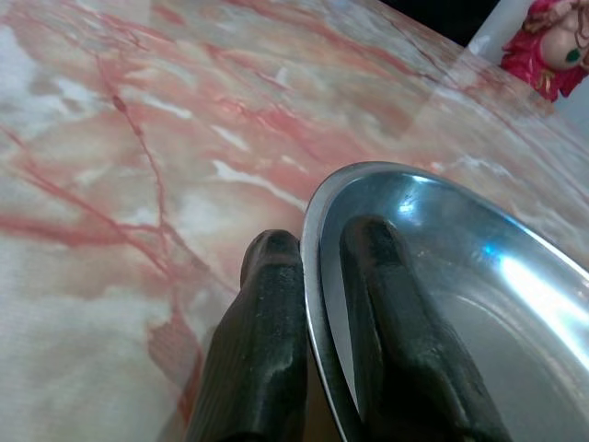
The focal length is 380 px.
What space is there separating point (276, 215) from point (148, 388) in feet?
0.296

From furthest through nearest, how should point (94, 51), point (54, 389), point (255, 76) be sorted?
point (255, 76) > point (94, 51) > point (54, 389)

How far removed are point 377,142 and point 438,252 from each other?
0.104m

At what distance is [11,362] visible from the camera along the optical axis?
0.309 ft

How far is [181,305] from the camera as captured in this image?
123mm

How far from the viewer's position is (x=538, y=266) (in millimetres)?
198

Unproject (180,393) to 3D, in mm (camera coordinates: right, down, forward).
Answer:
(-33, 48, 105)

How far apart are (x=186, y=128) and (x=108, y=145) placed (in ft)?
0.135

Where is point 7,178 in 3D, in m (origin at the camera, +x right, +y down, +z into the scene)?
(-0.101, -0.016, 0.129)

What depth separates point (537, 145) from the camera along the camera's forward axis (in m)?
0.460

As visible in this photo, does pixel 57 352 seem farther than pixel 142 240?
No

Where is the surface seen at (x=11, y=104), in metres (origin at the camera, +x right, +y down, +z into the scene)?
(-0.118, -0.049, 0.153)

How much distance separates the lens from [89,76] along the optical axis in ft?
0.609

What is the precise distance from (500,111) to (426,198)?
1.278 ft

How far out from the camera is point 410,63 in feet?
1.528

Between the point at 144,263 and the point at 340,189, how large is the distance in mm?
78

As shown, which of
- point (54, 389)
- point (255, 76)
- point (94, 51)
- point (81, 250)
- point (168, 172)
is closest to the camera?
point (54, 389)

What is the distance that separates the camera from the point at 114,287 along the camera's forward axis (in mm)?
118

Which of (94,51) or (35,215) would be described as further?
(94,51)

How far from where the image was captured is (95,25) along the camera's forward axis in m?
0.221

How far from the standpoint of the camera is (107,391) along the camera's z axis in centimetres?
9.8

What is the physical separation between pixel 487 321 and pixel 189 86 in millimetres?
207
